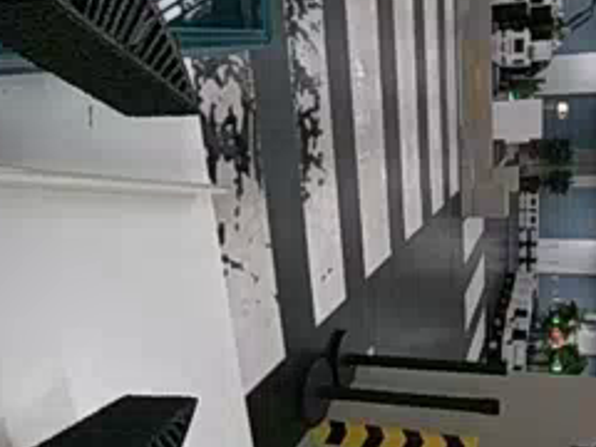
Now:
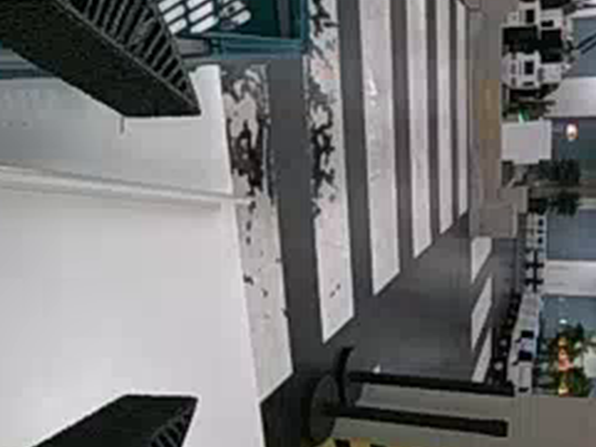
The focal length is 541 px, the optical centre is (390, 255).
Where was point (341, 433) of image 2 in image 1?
[336, 414]
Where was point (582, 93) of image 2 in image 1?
[573, 70]
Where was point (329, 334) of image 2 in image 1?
[321, 317]
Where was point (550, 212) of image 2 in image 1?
[542, 191]
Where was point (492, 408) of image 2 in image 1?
[484, 387]
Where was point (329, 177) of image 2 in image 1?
[317, 161]
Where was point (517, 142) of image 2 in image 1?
[508, 122]
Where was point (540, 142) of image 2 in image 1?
[531, 121]
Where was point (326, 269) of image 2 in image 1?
[317, 252]
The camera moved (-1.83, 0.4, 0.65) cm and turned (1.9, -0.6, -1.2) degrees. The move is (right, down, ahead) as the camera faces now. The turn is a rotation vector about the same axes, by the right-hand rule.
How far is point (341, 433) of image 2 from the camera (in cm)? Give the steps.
In image 1: (336, 414)
Lens distortion: small
Without the rotation = (336, 414) rotated by (-1.9, 0.6, 1.2) degrees = (338, 432)
Disparity in x = 338 − 341 = -3 px, too small to triangulate
Estimated depth ≈ 266.9 cm
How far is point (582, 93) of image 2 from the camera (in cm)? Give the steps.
In image 1: (573, 70)
Lens distortion: small
Without the rotation = (573, 70) rotated by (-1.9, 0.6, 1.2) degrees = (581, 93)
Disparity in x = 581 − 582 = -1 px, too small to triangulate
Estimated depth ≈ 1323.8 cm
